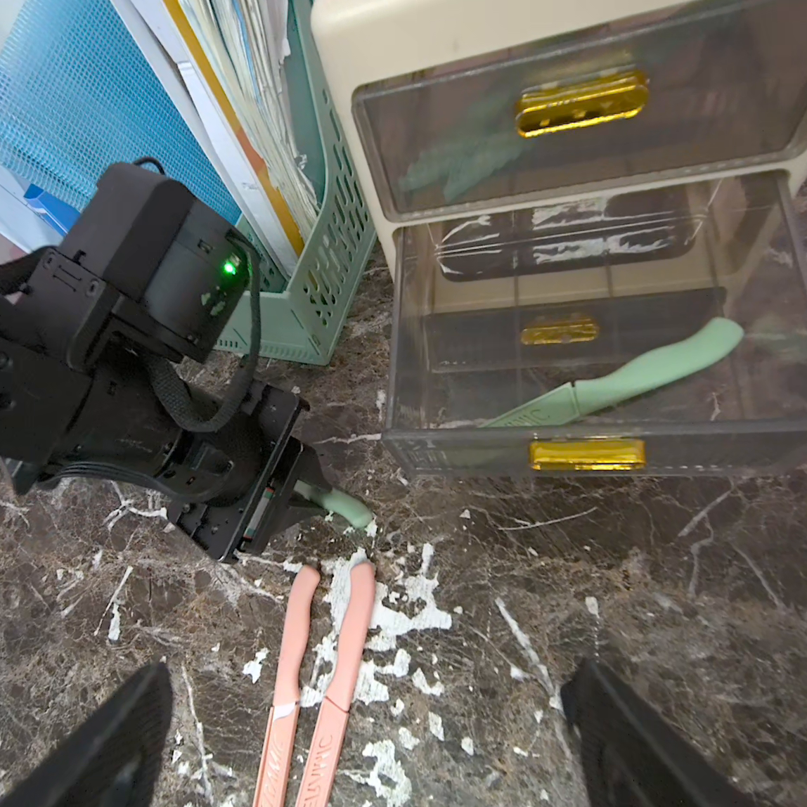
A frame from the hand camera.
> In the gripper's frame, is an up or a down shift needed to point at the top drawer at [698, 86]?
up
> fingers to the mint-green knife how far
242 mm
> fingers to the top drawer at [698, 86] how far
238 mm
